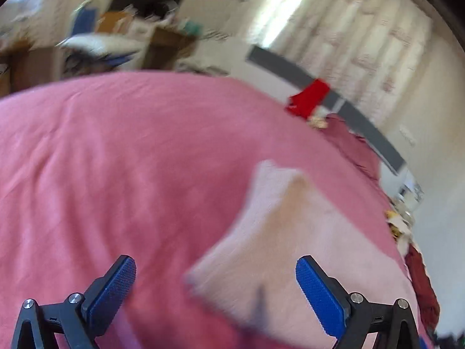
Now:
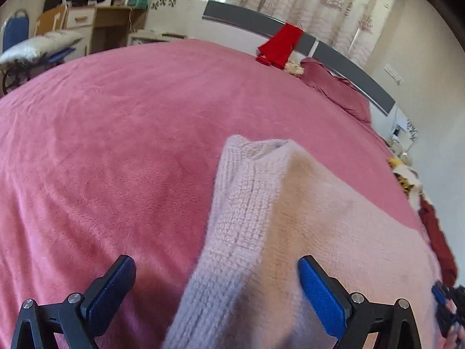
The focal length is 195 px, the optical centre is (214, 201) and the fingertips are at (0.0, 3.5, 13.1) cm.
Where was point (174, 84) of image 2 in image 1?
[208, 114]
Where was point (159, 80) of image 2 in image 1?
[197, 108]
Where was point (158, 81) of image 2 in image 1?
[196, 109]
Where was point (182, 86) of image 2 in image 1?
[214, 117]
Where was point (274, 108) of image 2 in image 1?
[289, 153]
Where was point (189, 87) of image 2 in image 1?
[220, 119]
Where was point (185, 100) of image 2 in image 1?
[213, 129]
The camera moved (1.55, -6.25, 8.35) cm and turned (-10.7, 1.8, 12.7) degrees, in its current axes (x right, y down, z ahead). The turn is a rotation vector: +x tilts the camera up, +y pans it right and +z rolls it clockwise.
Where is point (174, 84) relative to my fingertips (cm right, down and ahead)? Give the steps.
Same point in image 1: (208, 114)
Lens distortion: too large to triangulate
Depth ≈ 23.8 cm
Right of the camera ≈ -5.8 cm
Down from the camera ≈ -16.7 cm
Offset = (right, down, depth) − fingertips = (-5.8, -16.7, 23.8) − (0.0, 3.5, 13.1) = (-5.8, -20.2, 10.7) cm
Between the fingers? no
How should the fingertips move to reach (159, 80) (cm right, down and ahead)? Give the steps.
Same point in image 1: (197, 108)
Lens distortion: too large to triangulate
Depth ≈ 23.6 cm
Right of the camera ≈ -8.1 cm
Down from the camera ≈ -17.7 cm
Offset = (right, down, depth) − fingertips = (-8.1, -17.7, 23.6) − (0.0, 3.5, 13.1) = (-8.1, -21.2, 10.5) cm
Between the fingers? no
